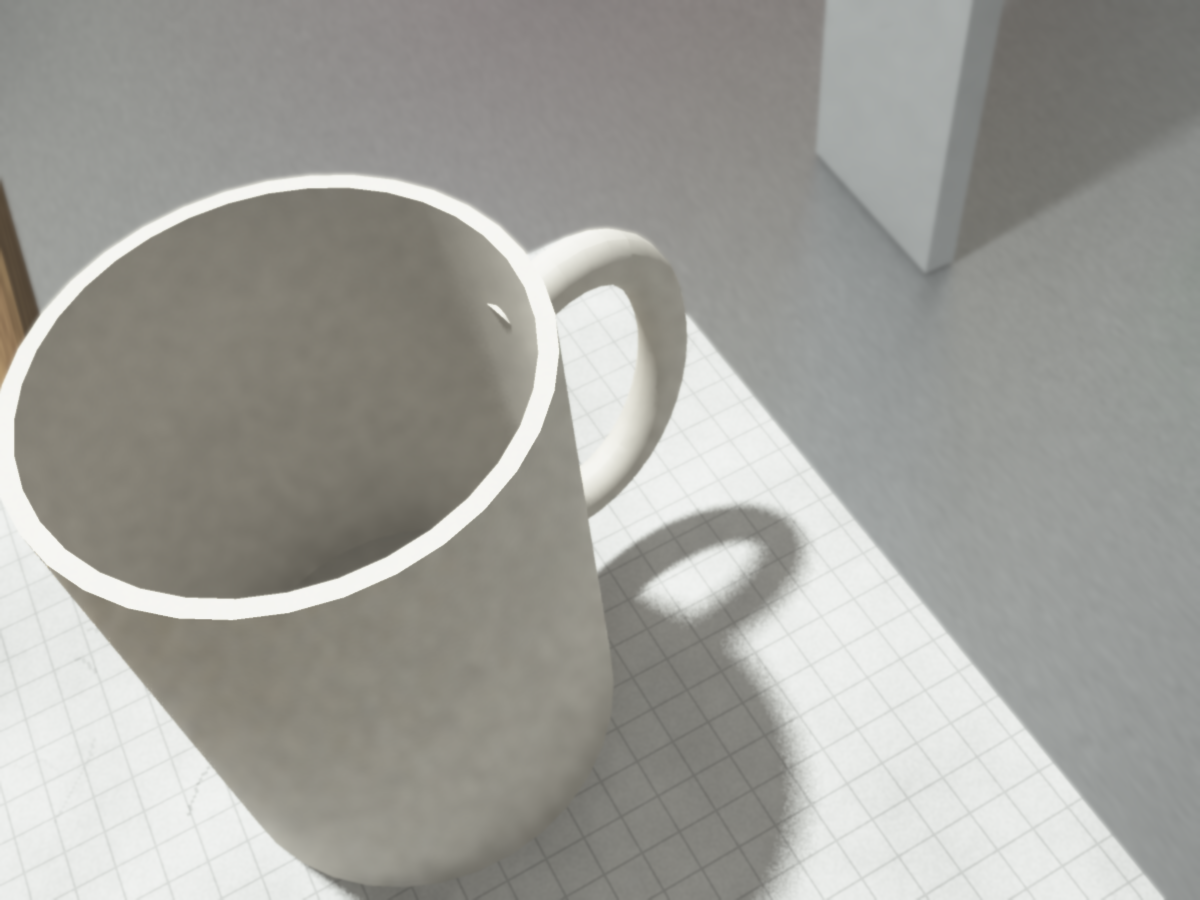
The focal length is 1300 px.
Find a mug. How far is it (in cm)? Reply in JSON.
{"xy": [320, 457], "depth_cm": 26.8}
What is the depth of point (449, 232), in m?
0.211
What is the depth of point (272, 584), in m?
0.283
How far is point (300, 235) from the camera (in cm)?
22.1
